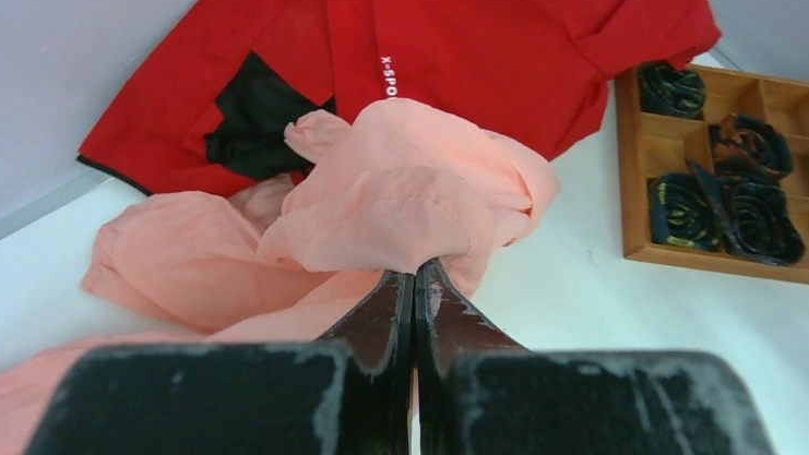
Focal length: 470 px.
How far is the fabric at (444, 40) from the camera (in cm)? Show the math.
Actual span ≈ 58.4 cm
Edge pixels: (132, 76), (709, 10)
Span in pixels = √((709 - 132)² + (76 - 10)²) = 581 px
Distance = focal length × actual span / span in pixels = 470 × 58.4 / 581 = 47.2 cm
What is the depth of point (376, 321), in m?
0.087
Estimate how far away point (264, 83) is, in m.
0.461
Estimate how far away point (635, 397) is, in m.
0.031
